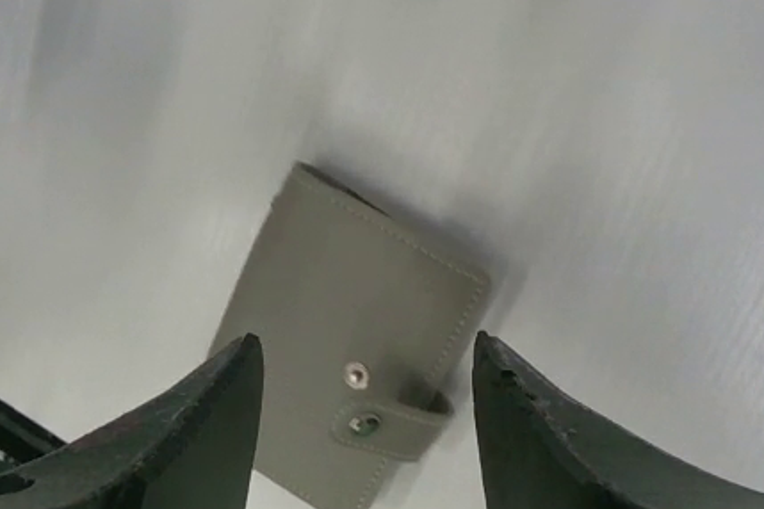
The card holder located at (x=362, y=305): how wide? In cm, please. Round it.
9cm.

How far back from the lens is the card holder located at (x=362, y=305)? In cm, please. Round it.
23cm.

